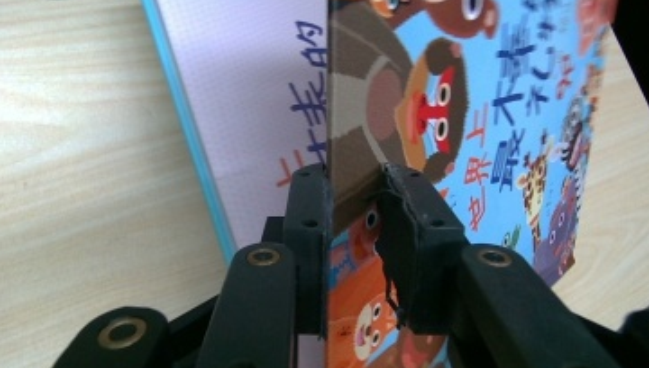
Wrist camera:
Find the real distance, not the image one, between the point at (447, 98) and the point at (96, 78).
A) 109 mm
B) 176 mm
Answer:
B)
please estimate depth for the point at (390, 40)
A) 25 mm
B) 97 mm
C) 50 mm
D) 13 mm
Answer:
B)
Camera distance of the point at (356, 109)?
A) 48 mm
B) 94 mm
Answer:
B)
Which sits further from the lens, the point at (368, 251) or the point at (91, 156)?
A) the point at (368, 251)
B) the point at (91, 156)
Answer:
B)
